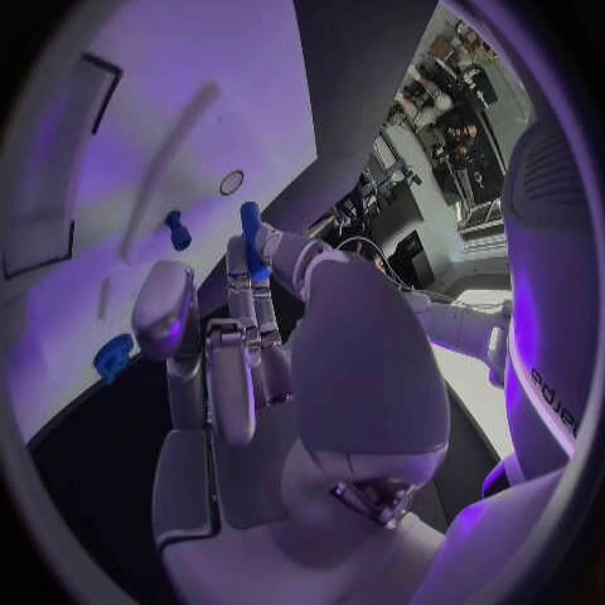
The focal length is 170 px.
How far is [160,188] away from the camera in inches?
2.76

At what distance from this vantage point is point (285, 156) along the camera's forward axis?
0.490 feet

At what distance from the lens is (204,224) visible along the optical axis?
0.457 feet

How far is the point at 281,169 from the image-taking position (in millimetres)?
166

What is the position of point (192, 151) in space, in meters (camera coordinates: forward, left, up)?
(0.070, 0.060, 0.068)

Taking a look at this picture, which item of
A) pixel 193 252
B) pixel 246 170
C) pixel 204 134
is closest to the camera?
pixel 204 134

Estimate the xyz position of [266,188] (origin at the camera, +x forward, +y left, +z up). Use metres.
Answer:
(0.176, 0.036, 0.104)

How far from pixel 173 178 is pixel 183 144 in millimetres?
18

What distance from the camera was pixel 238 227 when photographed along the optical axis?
20.6 cm

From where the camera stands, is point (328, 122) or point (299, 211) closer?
point (328, 122)

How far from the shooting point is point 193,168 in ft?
0.262

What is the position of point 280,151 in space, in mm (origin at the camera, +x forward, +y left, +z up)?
(137, 17, 114)

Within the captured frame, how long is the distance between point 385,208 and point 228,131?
1640 millimetres

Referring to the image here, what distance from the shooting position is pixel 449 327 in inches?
12.59

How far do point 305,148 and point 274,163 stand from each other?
0.045 meters

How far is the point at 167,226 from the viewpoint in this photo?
0.097m

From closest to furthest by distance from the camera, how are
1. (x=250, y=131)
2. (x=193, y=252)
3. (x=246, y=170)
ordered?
(x=250, y=131) → (x=246, y=170) → (x=193, y=252)

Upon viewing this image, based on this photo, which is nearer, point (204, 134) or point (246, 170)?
point (204, 134)

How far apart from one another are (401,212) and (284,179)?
153.3 cm

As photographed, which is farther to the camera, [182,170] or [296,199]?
[296,199]

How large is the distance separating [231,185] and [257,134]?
0.137 ft

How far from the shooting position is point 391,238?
135.1 centimetres

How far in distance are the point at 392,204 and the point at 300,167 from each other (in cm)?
152.8
